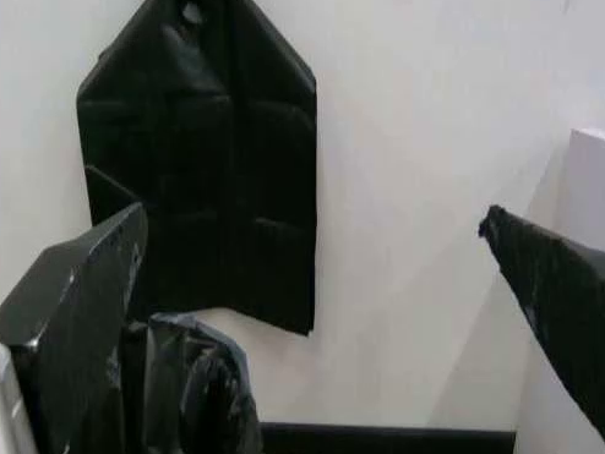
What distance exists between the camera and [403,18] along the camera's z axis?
496mm

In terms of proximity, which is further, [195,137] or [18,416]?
[195,137]

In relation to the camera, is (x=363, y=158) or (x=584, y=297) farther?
(x=363, y=158)

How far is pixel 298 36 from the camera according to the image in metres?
0.50

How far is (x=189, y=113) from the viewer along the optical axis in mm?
498

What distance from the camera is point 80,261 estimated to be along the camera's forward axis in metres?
0.08

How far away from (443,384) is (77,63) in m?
0.64

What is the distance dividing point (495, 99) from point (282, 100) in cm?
27.6

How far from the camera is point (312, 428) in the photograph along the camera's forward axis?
0.65 metres

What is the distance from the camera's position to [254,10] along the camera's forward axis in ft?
1.53

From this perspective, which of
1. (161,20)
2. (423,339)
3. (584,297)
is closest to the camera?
(584,297)

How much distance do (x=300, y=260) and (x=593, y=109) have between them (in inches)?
15.87

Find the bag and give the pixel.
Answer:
(191, 415)

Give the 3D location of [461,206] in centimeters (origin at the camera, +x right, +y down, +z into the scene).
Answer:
(21.5, -2.2, 56.2)

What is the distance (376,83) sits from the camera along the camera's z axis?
0.52 m

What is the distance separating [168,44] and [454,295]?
0.47 meters

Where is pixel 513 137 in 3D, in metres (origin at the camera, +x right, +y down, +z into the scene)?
(0.275, -0.088, 0.540)

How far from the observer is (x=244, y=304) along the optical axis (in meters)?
0.57
